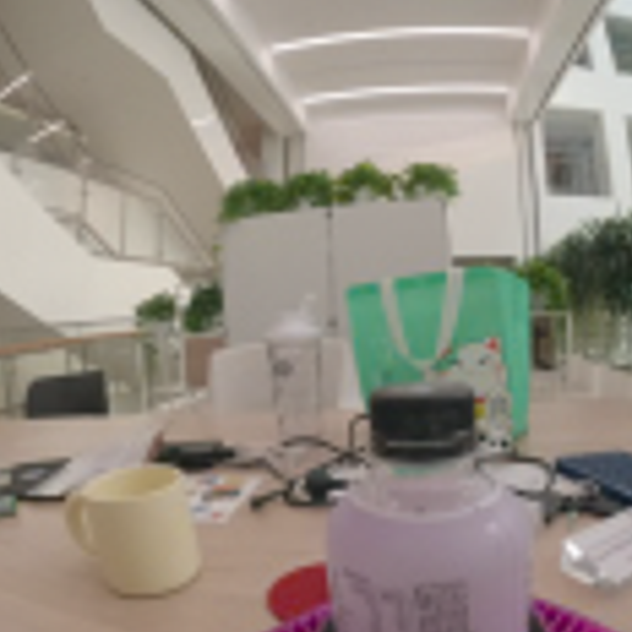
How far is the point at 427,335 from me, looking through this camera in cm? 68
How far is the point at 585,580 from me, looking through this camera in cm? 26
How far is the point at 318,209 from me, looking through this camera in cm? 320
